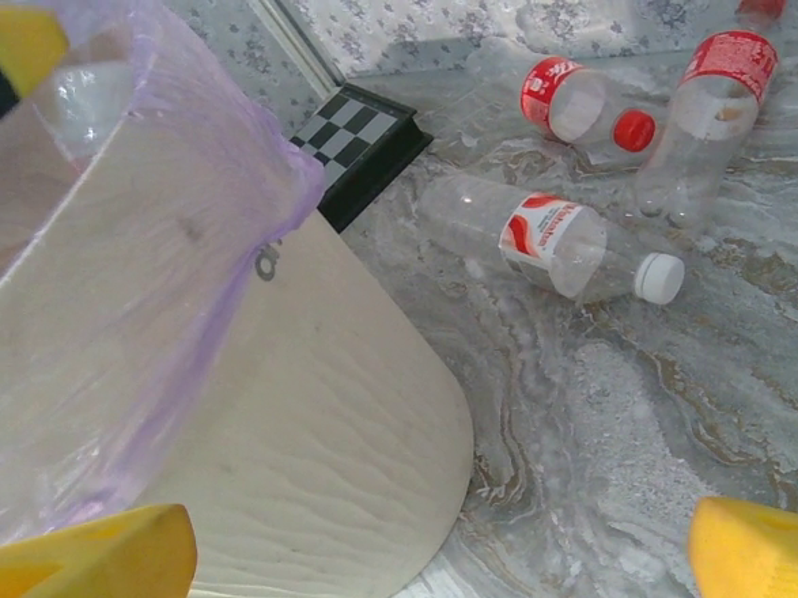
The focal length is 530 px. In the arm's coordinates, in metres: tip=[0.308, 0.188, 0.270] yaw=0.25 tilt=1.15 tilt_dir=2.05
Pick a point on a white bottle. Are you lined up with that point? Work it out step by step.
White bottle: at (573, 101)
Where the gripper would land if lowered straight down: below the picture
Offset right in the picture ≈ 0.038 m
Offset up in the picture ≈ 0.401 m
Picture right, in the arm's axes = (cos(yaw), sin(yaw)) = (cos(0.25), sin(0.25)) = (0.969, 0.247)
Picture up, in the arm's axes = (-sin(yaw), cos(yaw)) = (-0.247, 0.969)
Move = offset right × picture right + offset up × picture up = 0.038 × (0.969, 0.247) + 0.401 × (-0.247, 0.969) = (-0.062, 0.398) m
Target = tip + move = (0.308, 0.188) + (-0.062, 0.398) = (0.246, 0.586) m
Length of the move = √((-0.062)² + 0.398²) = 0.403 m
Lined up (within 0.02 m)? 0.403 ≥ 0.02, so no
